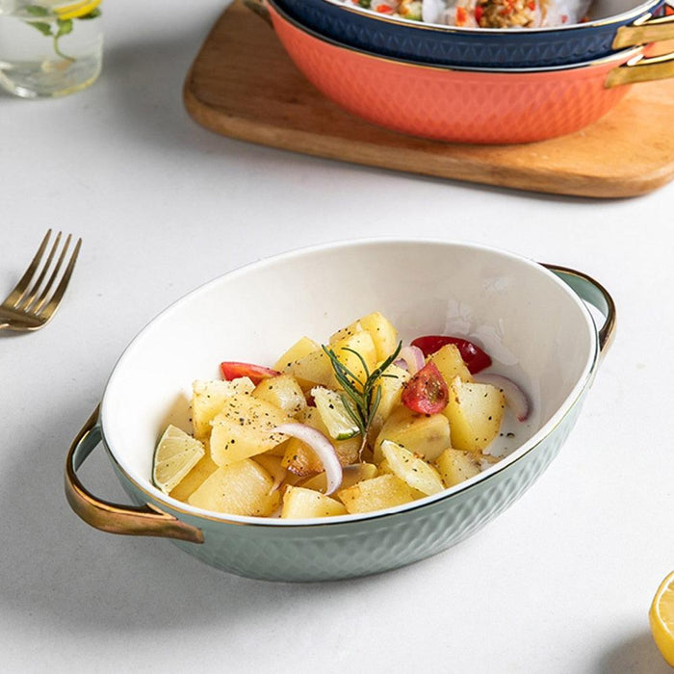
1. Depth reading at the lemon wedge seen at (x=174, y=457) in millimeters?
Its depth is about 821 mm.
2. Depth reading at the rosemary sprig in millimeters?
Its depth is about 852 mm.
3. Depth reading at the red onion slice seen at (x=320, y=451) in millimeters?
Its depth is about 806 mm.
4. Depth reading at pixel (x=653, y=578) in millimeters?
Its depth is about 821 mm.
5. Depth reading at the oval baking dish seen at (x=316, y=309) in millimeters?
Its depth is about 935 mm.
